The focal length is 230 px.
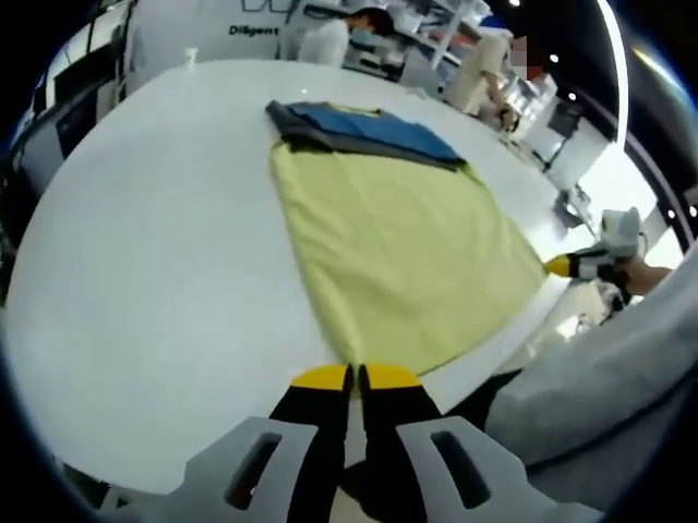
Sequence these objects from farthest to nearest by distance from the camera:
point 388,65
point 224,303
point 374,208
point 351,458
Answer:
point 388,65, point 374,208, point 224,303, point 351,458

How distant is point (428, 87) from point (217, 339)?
2875mm

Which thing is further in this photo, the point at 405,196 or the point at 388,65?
the point at 388,65

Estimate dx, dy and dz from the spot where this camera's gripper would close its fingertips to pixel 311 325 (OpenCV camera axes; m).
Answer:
(-0.025, -0.011, 0.016)

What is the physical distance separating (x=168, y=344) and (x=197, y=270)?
0.055m

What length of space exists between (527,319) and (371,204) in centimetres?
22.8

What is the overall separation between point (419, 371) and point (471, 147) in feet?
2.286

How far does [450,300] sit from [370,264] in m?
0.079

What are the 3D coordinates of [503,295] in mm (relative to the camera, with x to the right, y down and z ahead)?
(167, 37, 220)

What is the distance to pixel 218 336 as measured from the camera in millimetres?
116

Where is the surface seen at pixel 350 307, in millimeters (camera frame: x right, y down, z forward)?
(-3, 30, 156)

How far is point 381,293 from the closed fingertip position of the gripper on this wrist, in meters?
0.058

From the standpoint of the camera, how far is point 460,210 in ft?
0.951

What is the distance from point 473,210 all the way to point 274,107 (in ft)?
1.125

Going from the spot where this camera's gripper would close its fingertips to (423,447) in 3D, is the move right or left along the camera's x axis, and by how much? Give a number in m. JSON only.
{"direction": "right", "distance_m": 0.021}

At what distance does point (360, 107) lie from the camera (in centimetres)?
44.3

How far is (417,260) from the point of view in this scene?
0.667 feet

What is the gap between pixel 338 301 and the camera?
157 millimetres

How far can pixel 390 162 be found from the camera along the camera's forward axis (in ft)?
0.981

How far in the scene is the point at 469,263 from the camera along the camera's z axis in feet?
0.754

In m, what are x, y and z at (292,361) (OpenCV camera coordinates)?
(-0.036, 0.057, 0.124)

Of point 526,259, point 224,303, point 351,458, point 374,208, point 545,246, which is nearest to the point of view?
point 351,458

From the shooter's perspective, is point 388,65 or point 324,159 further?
point 388,65

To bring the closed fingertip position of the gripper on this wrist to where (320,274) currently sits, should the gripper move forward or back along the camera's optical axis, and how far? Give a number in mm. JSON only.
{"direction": "forward", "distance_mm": 40}

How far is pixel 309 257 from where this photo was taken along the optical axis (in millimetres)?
169

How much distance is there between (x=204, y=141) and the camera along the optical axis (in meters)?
0.215
